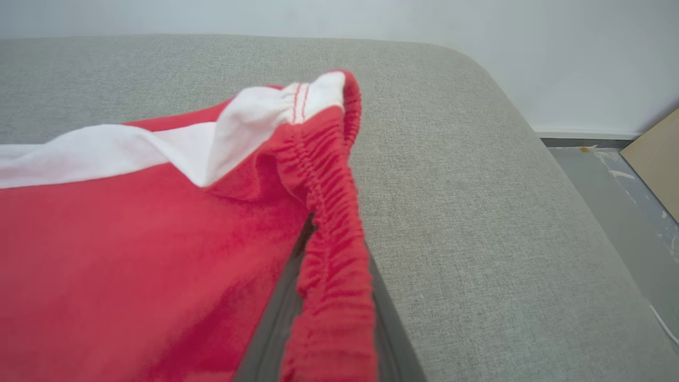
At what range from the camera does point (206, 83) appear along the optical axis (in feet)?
0.715

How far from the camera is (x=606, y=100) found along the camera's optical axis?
2.027ft

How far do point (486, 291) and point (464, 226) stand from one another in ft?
0.144

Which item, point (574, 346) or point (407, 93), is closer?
point (574, 346)

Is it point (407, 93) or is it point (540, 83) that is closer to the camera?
point (407, 93)

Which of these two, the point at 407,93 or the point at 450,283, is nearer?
the point at 450,283

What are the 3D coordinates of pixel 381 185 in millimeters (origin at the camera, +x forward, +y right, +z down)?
(185, 29, -18)

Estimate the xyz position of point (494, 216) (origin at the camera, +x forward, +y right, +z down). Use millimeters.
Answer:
(187, 111, 4)

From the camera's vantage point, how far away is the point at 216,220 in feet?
0.473

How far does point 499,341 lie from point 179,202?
19.7cm

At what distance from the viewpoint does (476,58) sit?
49.8 centimetres

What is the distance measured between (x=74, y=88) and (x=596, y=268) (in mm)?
420

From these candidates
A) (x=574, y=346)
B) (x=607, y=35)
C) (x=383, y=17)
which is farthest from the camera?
(x=607, y=35)

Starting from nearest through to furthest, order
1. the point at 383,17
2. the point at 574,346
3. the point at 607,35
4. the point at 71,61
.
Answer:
the point at 574,346 < the point at 71,61 < the point at 383,17 < the point at 607,35

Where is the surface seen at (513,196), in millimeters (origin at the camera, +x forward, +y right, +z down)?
(201, 135, -12)

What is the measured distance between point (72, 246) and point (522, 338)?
250 mm

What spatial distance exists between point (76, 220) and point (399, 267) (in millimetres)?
184

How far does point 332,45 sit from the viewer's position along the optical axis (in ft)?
0.958

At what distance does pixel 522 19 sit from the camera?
17.64 inches

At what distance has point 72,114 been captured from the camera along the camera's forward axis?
0.180m

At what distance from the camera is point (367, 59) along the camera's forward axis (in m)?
0.283

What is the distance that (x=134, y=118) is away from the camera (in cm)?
18.4

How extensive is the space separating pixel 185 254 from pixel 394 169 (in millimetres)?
146
